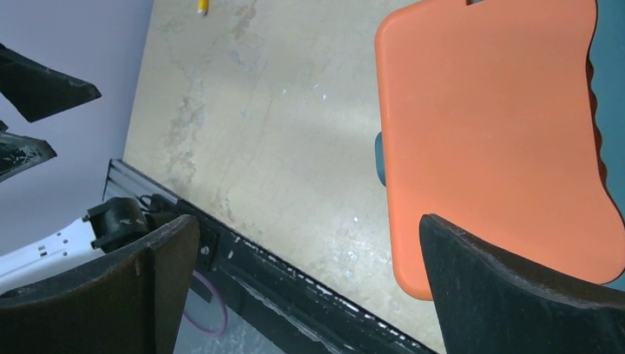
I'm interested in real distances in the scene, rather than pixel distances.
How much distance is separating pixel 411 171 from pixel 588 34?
4.92 inches

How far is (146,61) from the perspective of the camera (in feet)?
2.510

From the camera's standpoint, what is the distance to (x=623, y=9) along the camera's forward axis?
19.5 centimetres

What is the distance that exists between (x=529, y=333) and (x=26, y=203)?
0.886 metres

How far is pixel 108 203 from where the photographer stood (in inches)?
22.05

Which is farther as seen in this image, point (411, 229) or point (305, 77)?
point (305, 77)

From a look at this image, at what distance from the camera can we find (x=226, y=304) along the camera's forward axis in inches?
23.13

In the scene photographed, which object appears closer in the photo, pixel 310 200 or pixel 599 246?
pixel 599 246

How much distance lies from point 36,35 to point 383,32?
668 millimetres

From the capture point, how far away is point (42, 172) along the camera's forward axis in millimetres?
733

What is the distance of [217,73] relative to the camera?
0.629 meters

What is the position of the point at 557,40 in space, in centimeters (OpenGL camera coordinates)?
(14.0, 7.8, -21.3)

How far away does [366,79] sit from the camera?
462mm

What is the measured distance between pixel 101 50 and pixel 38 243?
1.334ft

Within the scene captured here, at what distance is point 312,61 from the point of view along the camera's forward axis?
0.512 metres

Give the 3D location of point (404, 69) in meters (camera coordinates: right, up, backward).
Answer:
(0.066, 0.076, -0.269)

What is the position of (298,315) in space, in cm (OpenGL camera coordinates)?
(-1.9, -18.7, -50.6)

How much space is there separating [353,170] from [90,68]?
0.590m

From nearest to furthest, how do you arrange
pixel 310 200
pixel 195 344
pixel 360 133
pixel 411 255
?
pixel 411 255, pixel 360 133, pixel 310 200, pixel 195 344

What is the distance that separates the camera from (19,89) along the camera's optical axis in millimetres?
323

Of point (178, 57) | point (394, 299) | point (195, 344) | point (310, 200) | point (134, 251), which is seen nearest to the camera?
point (134, 251)
